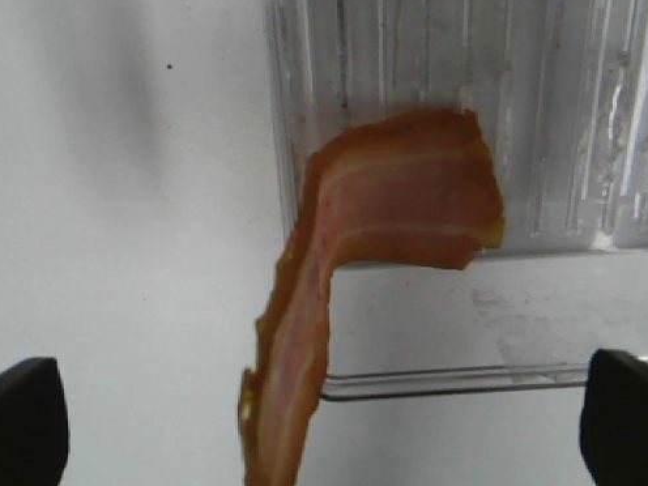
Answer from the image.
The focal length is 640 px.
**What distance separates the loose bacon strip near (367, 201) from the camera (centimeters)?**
Its depth is about 17.8 cm.

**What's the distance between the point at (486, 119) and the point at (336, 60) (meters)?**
The distance is about 0.045 m.

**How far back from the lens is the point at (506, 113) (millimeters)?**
Its depth is about 179 mm.

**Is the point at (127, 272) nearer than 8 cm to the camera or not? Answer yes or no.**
no

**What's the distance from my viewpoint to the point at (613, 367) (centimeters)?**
The point at (613, 367) sits about 11.1 cm away.

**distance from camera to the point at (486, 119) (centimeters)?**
Maybe 17.9 cm.

